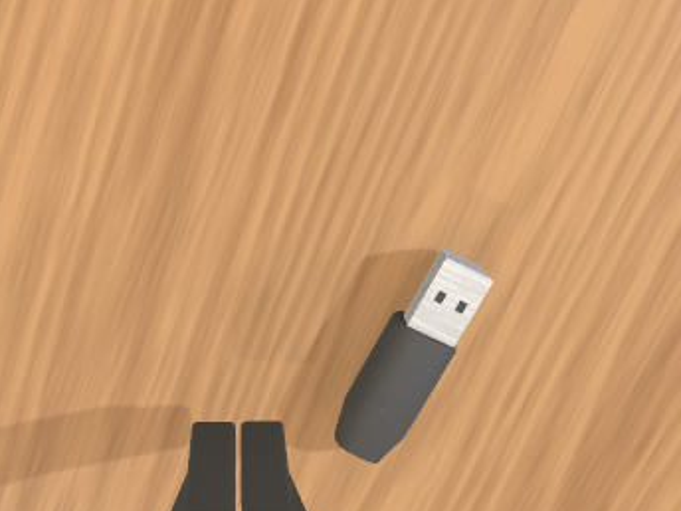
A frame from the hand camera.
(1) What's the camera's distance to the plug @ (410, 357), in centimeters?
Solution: 13.6 cm
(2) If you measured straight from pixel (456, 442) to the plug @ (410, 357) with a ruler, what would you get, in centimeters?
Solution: 2.4 cm
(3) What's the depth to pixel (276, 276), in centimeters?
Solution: 14.1 cm
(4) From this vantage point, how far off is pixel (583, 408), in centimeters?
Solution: 15.1 cm
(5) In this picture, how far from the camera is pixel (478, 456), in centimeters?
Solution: 15.2 cm
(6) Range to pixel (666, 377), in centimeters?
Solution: 15.0 cm
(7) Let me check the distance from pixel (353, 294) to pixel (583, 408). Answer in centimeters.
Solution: 4.3 cm
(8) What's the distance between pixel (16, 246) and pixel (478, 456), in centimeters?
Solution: 8.4 cm
